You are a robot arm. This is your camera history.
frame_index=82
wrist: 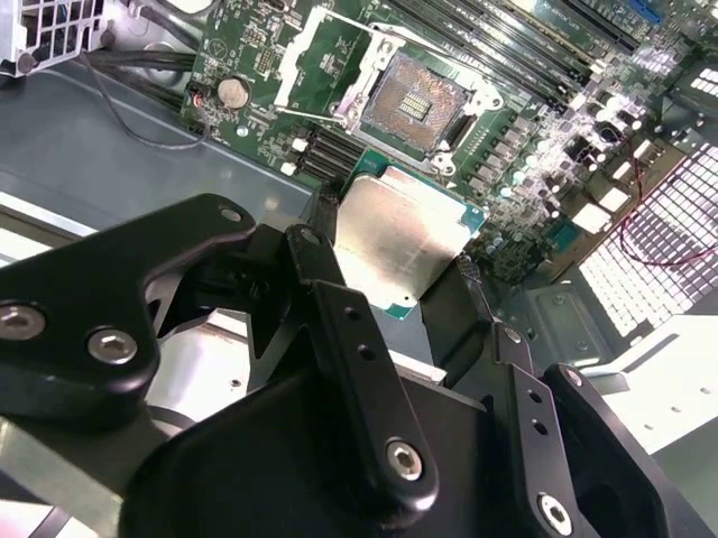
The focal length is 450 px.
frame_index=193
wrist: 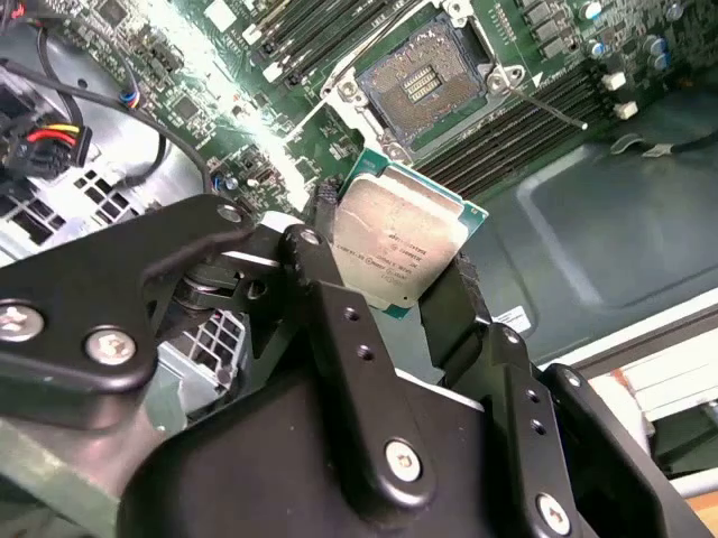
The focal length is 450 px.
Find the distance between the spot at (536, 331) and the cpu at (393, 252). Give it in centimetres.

roughly 9.7 centimetres

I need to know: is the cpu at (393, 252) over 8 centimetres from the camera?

yes

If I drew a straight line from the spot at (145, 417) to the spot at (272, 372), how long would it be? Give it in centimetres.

roughly 3.4 centimetres

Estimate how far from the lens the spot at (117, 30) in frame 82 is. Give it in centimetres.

roughly 29.8 centimetres

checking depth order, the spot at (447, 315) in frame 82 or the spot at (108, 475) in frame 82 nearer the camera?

the spot at (108, 475) in frame 82

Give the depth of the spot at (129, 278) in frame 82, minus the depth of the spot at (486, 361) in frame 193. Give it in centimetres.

-3.7 centimetres

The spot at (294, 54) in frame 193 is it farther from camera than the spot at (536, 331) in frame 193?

yes

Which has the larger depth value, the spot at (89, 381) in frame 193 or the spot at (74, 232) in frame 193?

the spot at (74, 232) in frame 193

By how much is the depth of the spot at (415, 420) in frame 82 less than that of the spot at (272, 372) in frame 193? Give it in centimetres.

2.6 centimetres

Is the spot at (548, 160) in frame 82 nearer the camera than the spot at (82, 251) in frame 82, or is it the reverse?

the spot at (82, 251) in frame 82

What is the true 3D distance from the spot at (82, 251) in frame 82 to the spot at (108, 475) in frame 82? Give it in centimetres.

roughly 3.8 centimetres

